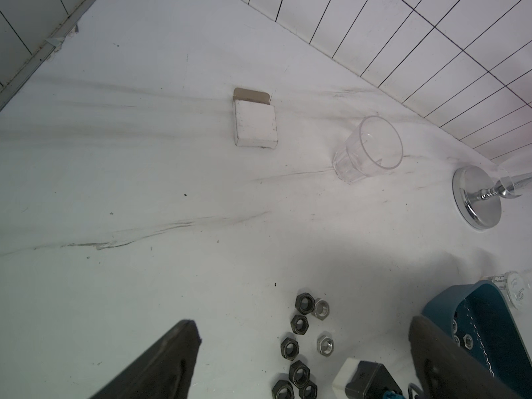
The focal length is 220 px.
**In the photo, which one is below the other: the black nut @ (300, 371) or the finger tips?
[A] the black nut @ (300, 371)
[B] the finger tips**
[A] the black nut @ (300, 371)

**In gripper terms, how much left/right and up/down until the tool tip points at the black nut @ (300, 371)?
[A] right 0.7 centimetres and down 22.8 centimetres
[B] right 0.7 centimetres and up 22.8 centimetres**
[A] right 0.7 centimetres and down 22.8 centimetres

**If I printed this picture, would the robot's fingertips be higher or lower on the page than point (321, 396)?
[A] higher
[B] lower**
[A] higher

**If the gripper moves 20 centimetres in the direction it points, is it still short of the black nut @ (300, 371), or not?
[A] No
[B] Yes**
[A] No

